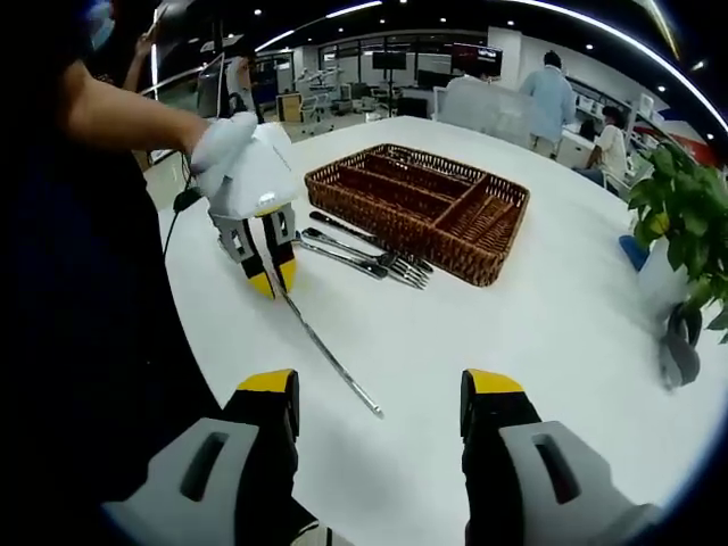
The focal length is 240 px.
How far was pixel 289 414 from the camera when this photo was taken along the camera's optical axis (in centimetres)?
7.6

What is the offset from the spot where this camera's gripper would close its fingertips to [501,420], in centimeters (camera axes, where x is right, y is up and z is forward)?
(3.0, 0.3, -6.8)

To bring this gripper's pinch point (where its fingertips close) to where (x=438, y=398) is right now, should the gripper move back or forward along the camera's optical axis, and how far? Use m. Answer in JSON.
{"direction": "forward", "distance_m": 0.066}

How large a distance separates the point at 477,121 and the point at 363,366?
1.141m

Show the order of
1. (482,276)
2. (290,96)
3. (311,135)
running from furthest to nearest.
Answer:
(290,96)
(311,135)
(482,276)

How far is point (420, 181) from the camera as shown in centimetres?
44.3

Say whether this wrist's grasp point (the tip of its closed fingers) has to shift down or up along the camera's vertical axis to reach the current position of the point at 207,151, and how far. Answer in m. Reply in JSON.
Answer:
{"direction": "up", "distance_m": 0.125}

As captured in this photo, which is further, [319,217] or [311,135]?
[311,135]

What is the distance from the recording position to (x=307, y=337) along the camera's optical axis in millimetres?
241

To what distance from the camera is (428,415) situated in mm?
182

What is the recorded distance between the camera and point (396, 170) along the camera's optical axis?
464 millimetres

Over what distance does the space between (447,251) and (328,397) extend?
0.212 metres

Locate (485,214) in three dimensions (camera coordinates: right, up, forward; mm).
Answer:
(192, 90, 389)

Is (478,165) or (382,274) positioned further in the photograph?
(478,165)

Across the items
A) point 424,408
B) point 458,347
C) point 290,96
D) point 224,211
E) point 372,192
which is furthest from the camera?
point 290,96

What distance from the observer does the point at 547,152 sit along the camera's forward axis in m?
1.808

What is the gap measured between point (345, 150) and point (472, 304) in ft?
1.885

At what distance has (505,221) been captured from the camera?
14.88 inches

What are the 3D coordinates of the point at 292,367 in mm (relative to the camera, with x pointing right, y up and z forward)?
(-84, -104, 215)

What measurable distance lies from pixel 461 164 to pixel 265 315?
447 mm

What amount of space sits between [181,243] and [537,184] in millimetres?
868

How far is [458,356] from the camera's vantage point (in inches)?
8.80

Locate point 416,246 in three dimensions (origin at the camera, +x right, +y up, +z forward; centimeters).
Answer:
(5.3, 2.5, 31.3)

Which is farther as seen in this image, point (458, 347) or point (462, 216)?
point (462, 216)

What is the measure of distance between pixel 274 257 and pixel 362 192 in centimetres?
24.5

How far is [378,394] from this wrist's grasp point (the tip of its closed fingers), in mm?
97

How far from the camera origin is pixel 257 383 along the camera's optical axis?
0.085 meters
